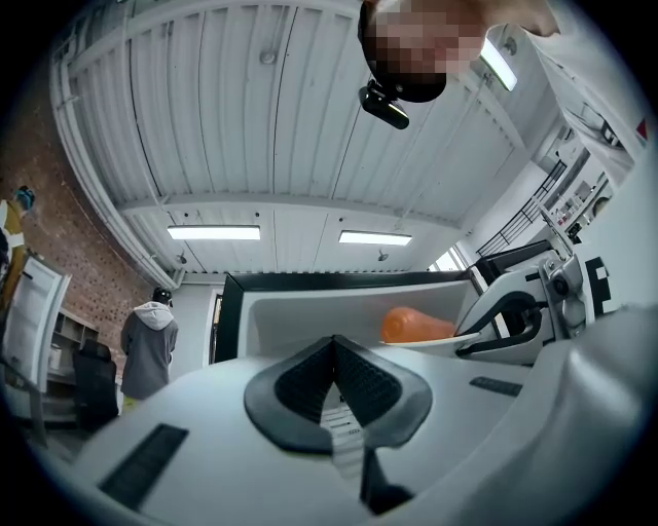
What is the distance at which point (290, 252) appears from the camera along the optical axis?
2.68 metres

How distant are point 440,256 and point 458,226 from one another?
84.9cm

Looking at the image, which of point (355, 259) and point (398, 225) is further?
point (355, 259)

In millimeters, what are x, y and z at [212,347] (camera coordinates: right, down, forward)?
(-2211, 1615, 2284)

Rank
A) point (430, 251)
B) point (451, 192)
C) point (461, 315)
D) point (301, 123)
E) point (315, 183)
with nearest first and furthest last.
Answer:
point (461, 315) < point (301, 123) < point (315, 183) < point (451, 192) < point (430, 251)

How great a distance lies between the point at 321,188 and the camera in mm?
1776

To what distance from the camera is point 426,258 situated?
11.795 feet

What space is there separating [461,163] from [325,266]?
2.98 metres

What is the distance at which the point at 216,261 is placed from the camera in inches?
98.41

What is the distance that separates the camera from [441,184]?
189.4 cm

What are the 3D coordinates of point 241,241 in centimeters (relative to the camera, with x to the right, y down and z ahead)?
(-140.8, -31.4, 225.0)

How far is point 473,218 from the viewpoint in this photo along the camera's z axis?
236.9 centimetres

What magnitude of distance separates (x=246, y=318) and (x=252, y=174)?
1838 mm

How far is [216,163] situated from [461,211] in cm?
387.8

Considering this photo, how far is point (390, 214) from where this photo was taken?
2.10 m

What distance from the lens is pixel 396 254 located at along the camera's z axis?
3375 mm

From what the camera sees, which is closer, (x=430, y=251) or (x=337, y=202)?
(x=337, y=202)

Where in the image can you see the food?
(416,324)
